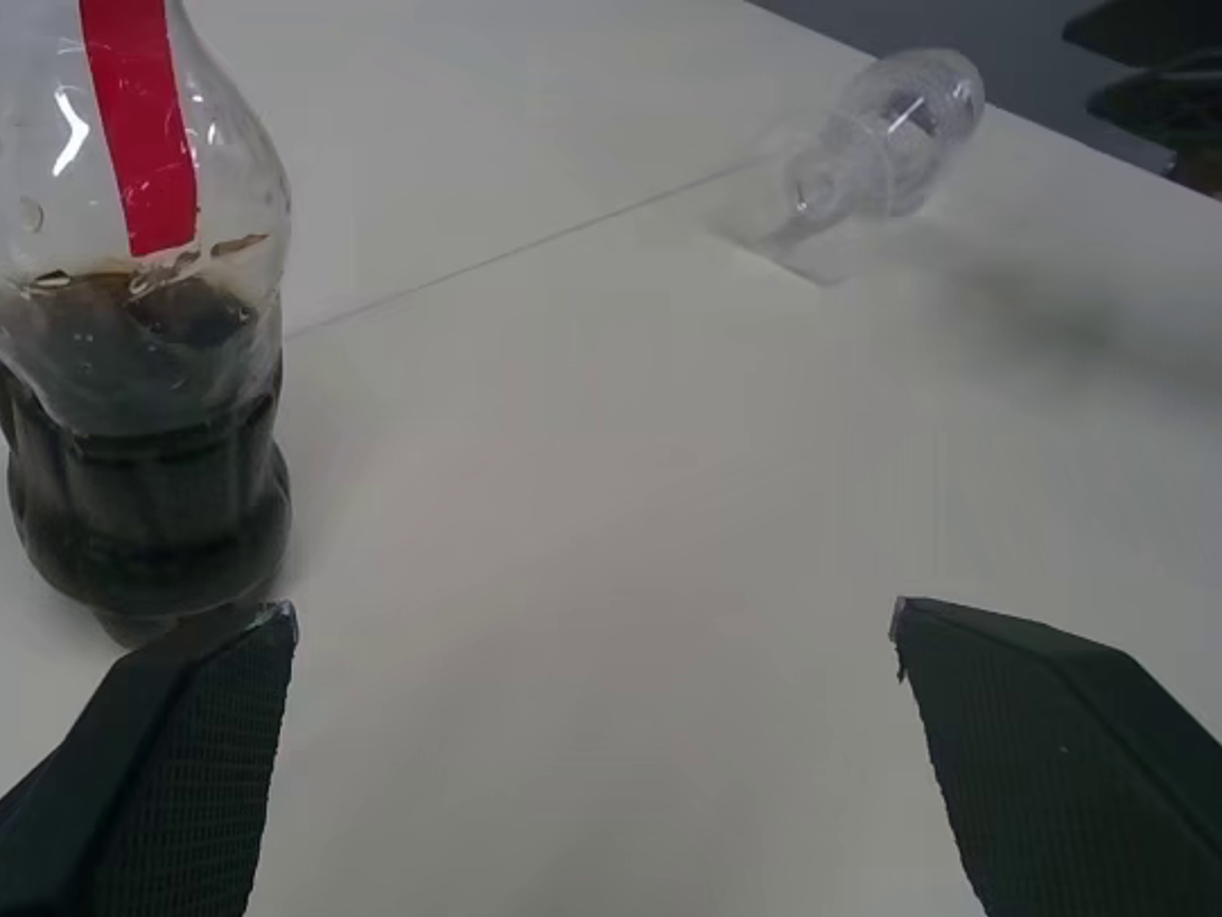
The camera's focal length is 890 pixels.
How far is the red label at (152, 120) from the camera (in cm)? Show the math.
Physical size ≈ 1.2 cm
Endpoints: (104, 129), (182, 115)
Apparent size = √((182 - 104)² + (129 - 115)²) = 79 px
Depth = focal length × physical size / apparent size = 890 × 1.2 / 79 = 13.5 cm
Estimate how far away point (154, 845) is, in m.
0.066
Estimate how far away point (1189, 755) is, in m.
0.065
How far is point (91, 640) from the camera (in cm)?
20.5
